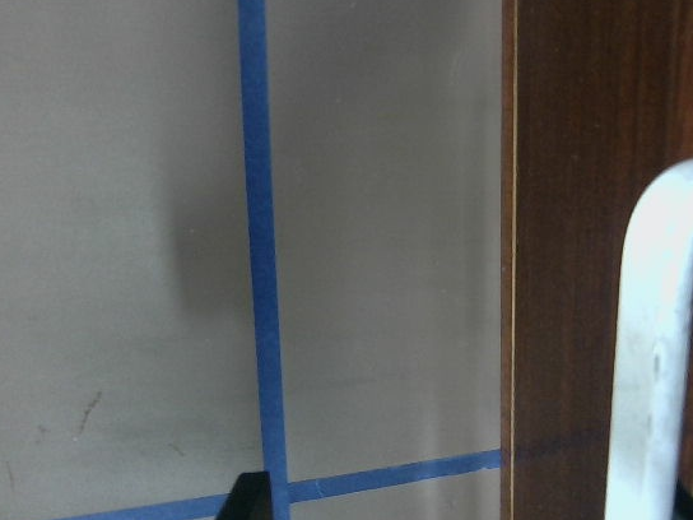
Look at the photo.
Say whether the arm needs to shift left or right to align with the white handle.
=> right
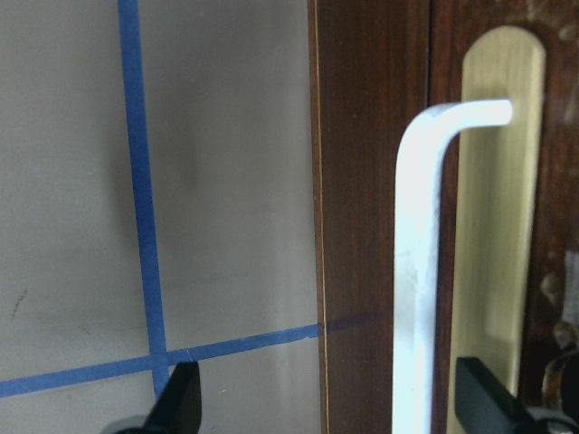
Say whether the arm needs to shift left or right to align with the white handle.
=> right
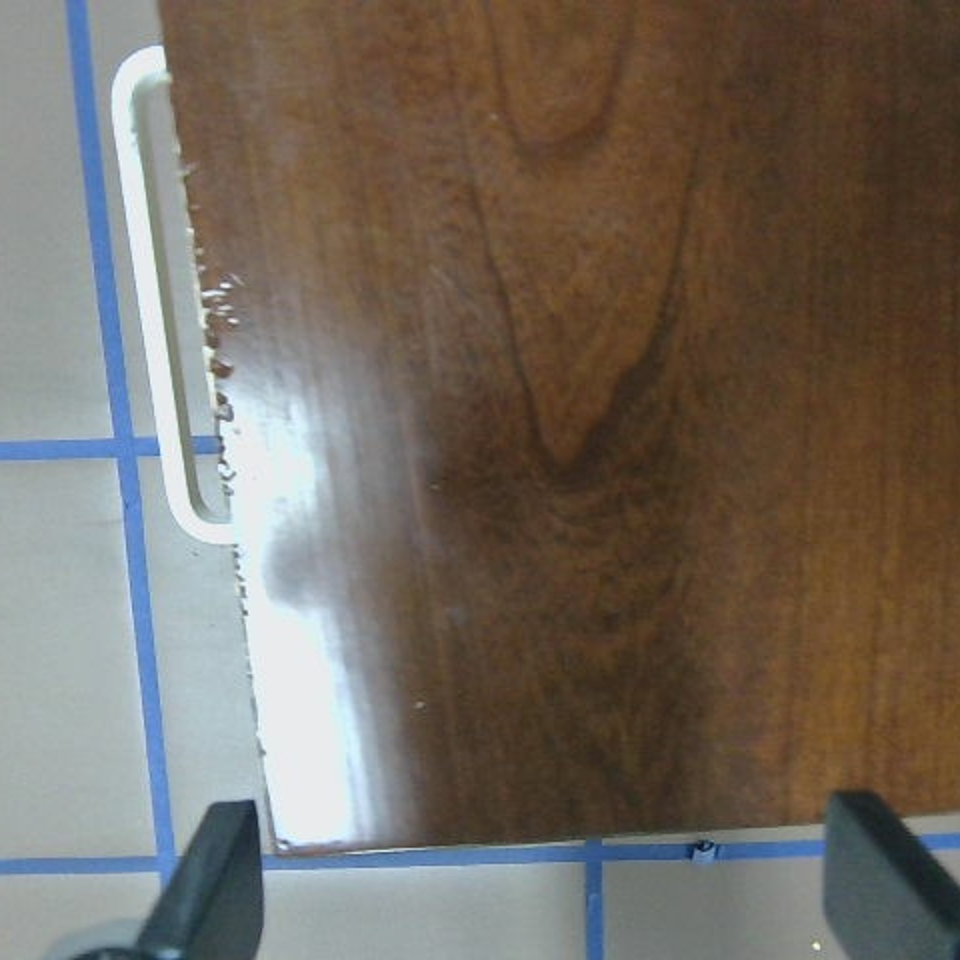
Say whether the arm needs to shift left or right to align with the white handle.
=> left
